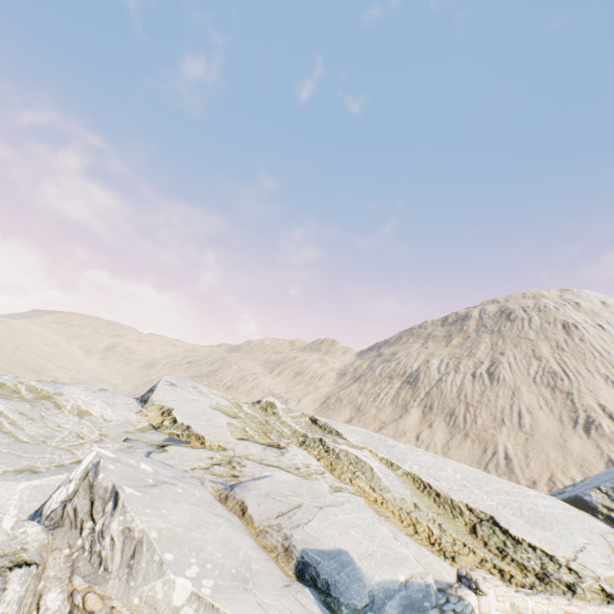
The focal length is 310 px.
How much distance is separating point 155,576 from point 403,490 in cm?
948

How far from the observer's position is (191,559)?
14.9 feet

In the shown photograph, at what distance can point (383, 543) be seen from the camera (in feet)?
21.0

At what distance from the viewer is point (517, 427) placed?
135ft

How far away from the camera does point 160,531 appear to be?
15.4 ft

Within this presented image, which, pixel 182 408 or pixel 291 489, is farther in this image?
pixel 182 408

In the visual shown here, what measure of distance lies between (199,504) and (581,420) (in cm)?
5138

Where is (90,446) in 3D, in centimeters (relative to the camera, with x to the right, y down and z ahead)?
(-639, 412, 907)

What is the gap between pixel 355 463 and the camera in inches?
474

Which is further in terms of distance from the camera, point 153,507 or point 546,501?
point 546,501

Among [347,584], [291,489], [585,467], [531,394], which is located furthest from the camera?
[531,394]

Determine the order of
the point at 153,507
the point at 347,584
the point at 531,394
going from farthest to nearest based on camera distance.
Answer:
the point at 531,394 > the point at 347,584 > the point at 153,507

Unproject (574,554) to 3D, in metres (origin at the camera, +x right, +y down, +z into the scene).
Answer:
(8.44, 7.81, 9.70)

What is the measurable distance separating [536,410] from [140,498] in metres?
53.1

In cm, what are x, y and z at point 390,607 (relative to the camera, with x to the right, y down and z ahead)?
(147, 527, 538)

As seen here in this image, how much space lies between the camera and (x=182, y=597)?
4.07 meters

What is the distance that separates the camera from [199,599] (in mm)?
4070

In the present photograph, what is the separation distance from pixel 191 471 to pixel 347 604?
5.76 m

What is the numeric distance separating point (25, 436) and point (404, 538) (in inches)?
442

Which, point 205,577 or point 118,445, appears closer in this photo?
point 205,577

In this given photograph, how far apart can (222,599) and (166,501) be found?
177cm

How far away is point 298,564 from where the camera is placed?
5.79m

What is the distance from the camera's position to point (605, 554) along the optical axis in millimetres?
10109
